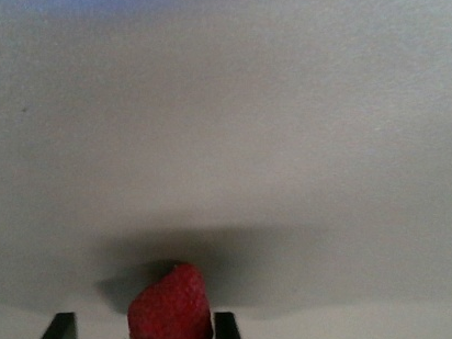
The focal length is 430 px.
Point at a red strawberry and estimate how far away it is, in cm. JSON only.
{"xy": [171, 332], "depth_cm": 14.1}
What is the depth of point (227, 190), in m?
0.137
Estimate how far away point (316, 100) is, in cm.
11.7
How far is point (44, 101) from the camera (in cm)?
12.2
